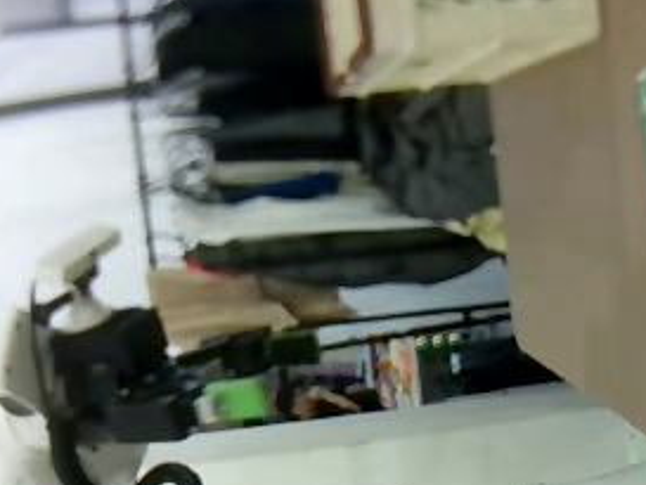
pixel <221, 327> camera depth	1.85 m
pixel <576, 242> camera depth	0.81 m
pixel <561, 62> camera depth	0.80 m
